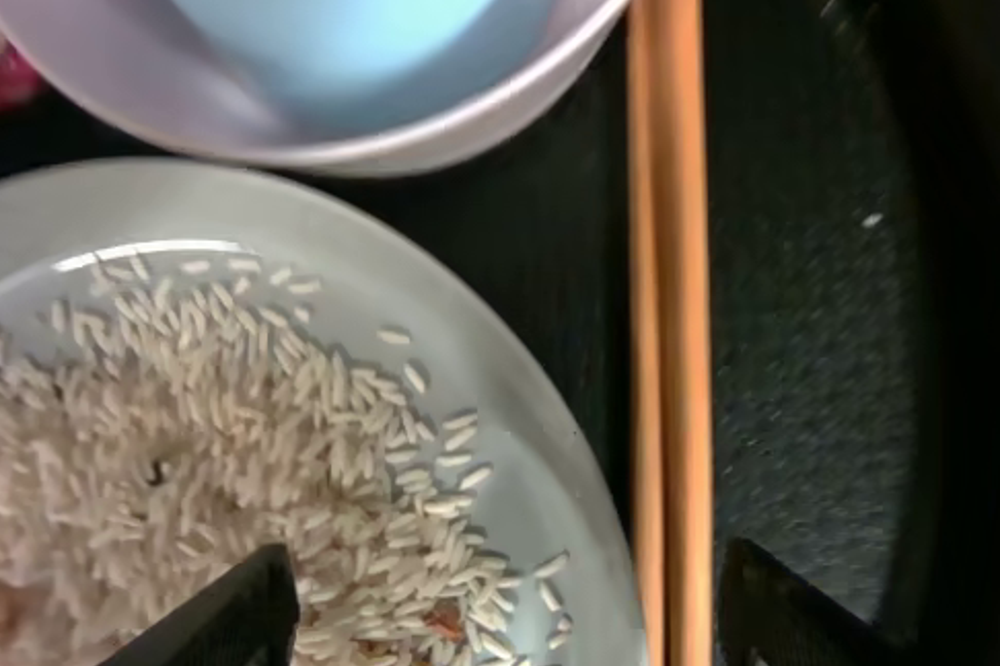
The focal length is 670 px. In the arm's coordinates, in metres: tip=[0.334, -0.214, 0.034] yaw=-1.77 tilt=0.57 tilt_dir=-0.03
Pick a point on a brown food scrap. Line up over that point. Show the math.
Brown food scrap: at (443, 621)
Spot straight below the gripper: (527, 533)
Offset right in the image ≈ -0.016 m
Offset up in the image ≈ -0.017 m
Image right, in the arm's axes = (cos(yaw), sin(yaw)) = (cos(-1.77), sin(-1.77)) = (-0.198, -0.980)
Image up, in the arm's axes = (-sin(yaw), cos(yaw)) = (0.980, -0.198)
Move = offset right * image right + offset up * image up = -0.016 * (-0.198, -0.980) + (-0.017) * (0.980, -0.198) = (-0.013, 0.019) m
Goal = tip + move = (0.334, -0.214) + (-0.013, 0.019) = (0.321, -0.195) m
Length of the move = sqrt((-0.013)^2 + 0.019^2) = 0.023 m
Lined up before moving (within 0.02 m)? 0.023 >= 0.02, so no
